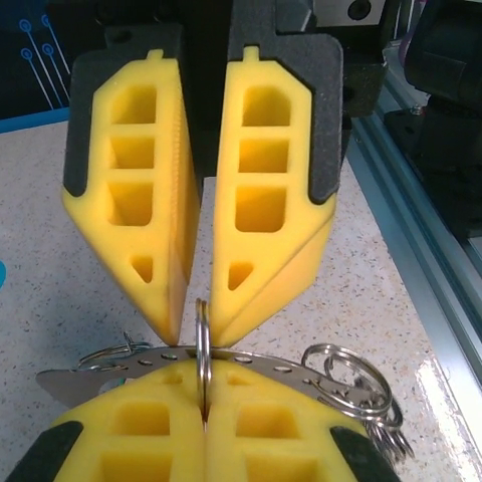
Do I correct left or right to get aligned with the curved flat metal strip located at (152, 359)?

Left

